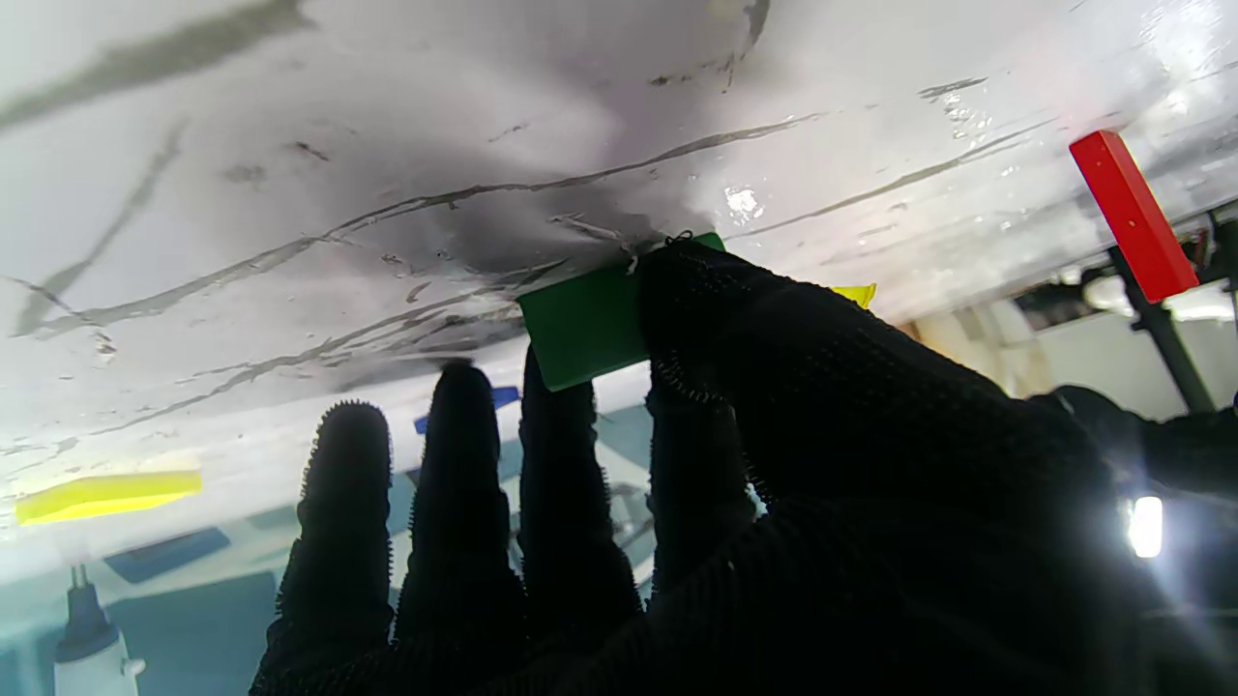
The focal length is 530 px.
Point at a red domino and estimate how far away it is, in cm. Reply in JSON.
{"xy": [1141, 228], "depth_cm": 12.5}
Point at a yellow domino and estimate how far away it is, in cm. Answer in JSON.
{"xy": [83, 499], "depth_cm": 13.6}
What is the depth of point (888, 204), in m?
0.13
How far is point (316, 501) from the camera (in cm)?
10.2
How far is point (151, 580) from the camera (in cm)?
47.3
